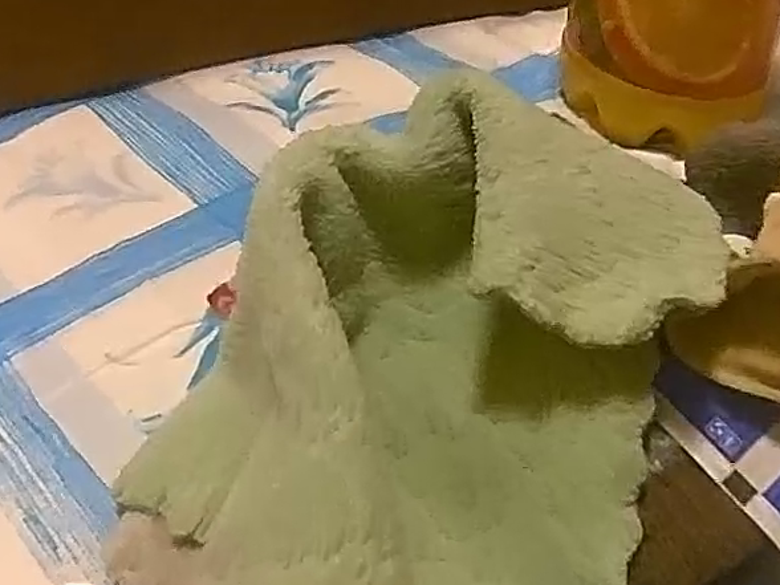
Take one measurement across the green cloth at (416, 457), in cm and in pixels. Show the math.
Real size ≈ 10.8 cm
Opposite edges: (214, 359), (631, 561)
Size in the image = √((631 − 214)² + (561 − 359)²) = 463 px
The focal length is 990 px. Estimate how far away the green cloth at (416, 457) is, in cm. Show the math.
Depth = focal length × real size ÷ size in the image = 990 × 10.8 ÷ 463 = 23.1 cm
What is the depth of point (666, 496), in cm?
22.6
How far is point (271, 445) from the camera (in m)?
0.213
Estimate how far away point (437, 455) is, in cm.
24.4
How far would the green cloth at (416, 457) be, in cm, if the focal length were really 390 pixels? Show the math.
Depth = focal length × real size ÷ size in the image = 390 × 10.8 ÷ 463 = 9.1 cm
